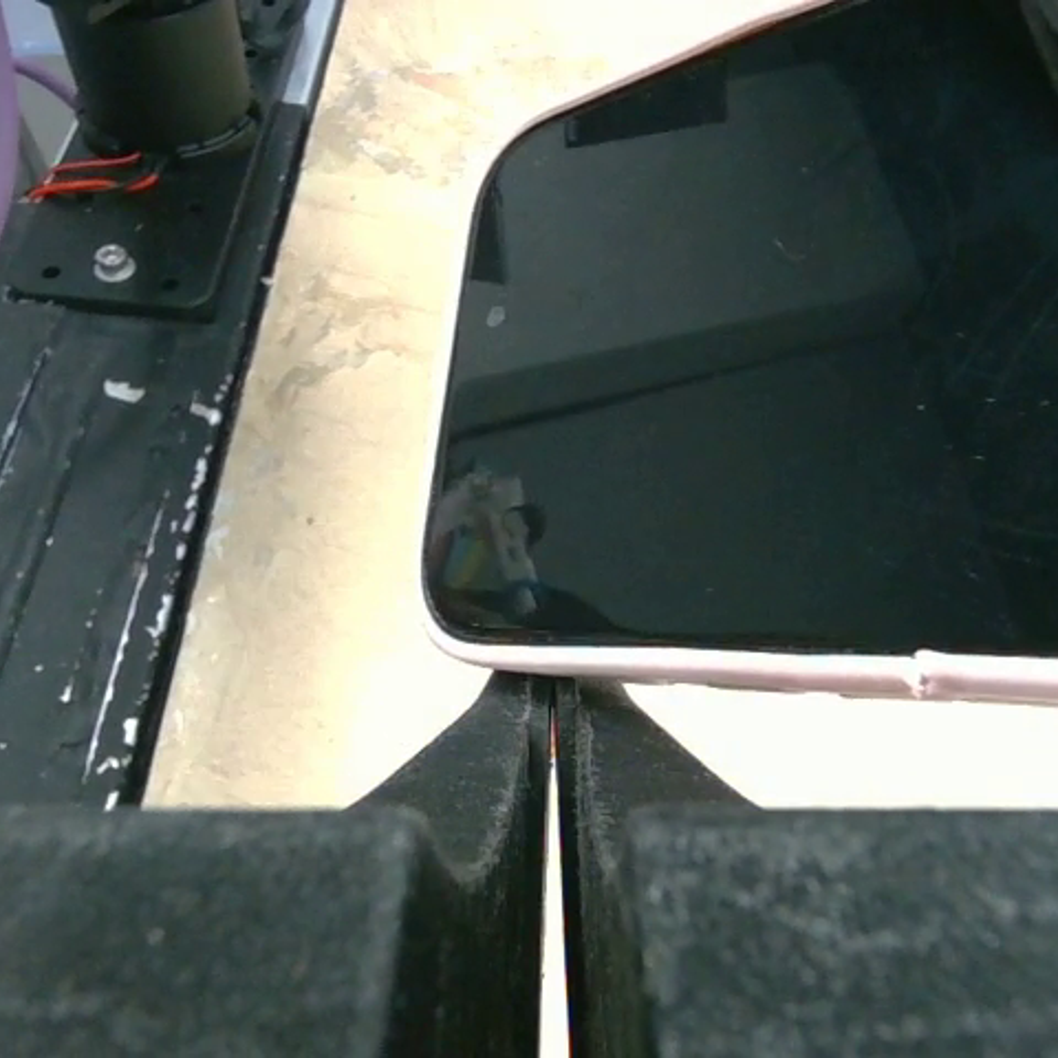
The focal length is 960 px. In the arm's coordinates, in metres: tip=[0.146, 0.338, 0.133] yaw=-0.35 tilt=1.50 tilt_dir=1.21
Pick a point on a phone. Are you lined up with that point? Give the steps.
Phone: at (946, 413)
Where the gripper would land, going straight down: (554, 642)
Offset right in the picture ~ 0.027 m
Offset up in the picture ~ -0.017 m, after correcting for the viewing angle (in raw pixels, the point is above the landing spot)
Picture right, in the arm's axes = (cos(yaw), sin(yaw)) = (cos(-0.35), sin(-0.35)) = (0.939, -0.343)
Picture up, in the arm's axes = (-sin(yaw), cos(yaw)) = (0.343, 0.939)
Move = offset right * picture right + offset up * picture up = 0.027 * (0.939, -0.343) + (-0.017) * (0.343, 0.939) = (0.020, -0.025) m
Goal = tip + move = (0.146, 0.338) + (0.020, -0.025) = (0.166, 0.313) m
Length of the move = sqrt(0.020**2 + (-0.025)**2) = 0.032 m
Lined up (within 0.02 m)? 0.032 >= 0.02, so no
